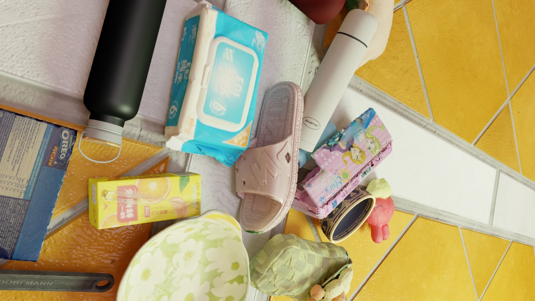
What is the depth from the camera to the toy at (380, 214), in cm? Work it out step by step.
Opposite edges: (380, 178), (381, 242)
Actual size across the view ≈ 13.4 cm
Apparent size = sqrt((381 - 380)^2 + (242 - 178)^2) = 64 px
Focal length ≈ 380 px
Depth = focal length * actual size / apparent size = 380 * 13.4 / 64 = 79.6 cm
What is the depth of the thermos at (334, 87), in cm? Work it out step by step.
Opposite edges: (371, 14), (299, 148)
Actual size across the view ≈ 23.6 cm
Apparent size = sqrt((371 - 299)^2 + (148 - 14)^2) = 152 px
Depth = focal length * actual size / apparent size = 380 * 23.6 / 152 = 59.0 cm
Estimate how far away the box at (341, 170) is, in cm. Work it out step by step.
Opposite edges: (293, 208), (381, 120)
Actual size across the view ≈ 21.8 cm
Apparent size = sqrt((381 - 293)^2 + (208 - 120)^2) = 124 px
Depth = focal length * actual size / apparent size = 380 * 21.8 / 124 = 66.8 cm
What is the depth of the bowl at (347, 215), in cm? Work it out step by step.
Opposite edges: (325, 236), (372, 194)
Actual size across the view ≈ 11.4 cm
Apparent size = sqrt((372 - 325)^2 + (236 - 194)^2) = 63 px
Depth = focal length * actual size / apparent size = 380 * 11.4 / 63 = 68.8 cm
